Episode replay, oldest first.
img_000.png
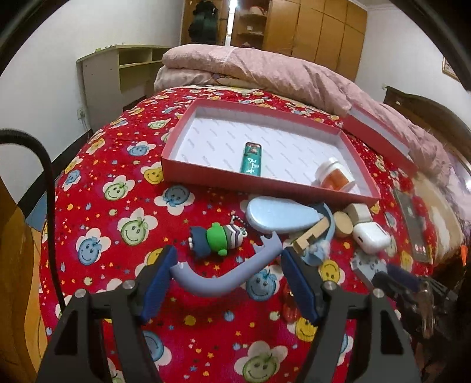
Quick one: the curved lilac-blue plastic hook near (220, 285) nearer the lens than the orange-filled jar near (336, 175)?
Yes
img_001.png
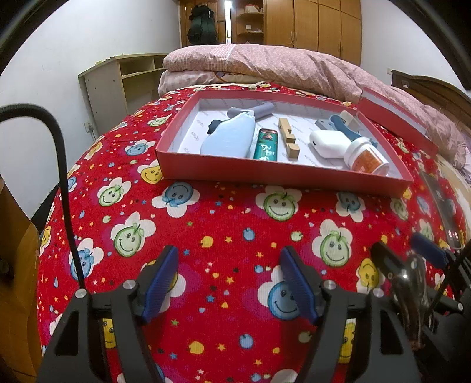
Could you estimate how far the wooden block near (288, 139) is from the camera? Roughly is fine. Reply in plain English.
The distance from the camera to the wooden block near (288, 139) comes out to 19 centimeters.
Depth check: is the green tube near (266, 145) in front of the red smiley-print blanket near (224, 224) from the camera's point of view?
No
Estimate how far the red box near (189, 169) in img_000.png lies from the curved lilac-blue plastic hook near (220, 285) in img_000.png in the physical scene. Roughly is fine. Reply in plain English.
The curved lilac-blue plastic hook near (220, 285) in img_000.png and the red box near (189, 169) in img_000.png sit about 12 centimeters from each other.
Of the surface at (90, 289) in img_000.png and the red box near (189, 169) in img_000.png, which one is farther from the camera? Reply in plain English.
In terms of distance to the camera, between the red box near (189, 169) in img_000.png and the surface at (90, 289) in img_000.png the larger belongs to the red box near (189, 169) in img_000.png.
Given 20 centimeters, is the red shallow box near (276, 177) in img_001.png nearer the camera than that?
Yes
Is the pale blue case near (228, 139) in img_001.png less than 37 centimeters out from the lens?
Yes
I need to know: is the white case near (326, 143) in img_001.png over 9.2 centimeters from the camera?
Yes
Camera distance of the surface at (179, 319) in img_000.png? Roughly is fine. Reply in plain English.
The range from the camera to the surface at (179, 319) in img_000.png is 11 centimeters.
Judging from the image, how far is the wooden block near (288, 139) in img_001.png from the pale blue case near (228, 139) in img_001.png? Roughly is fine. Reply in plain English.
As the crow flies, the wooden block near (288, 139) in img_001.png to the pale blue case near (228, 139) in img_001.png is 8 centimeters.
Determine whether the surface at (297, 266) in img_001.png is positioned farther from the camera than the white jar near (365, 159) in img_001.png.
No
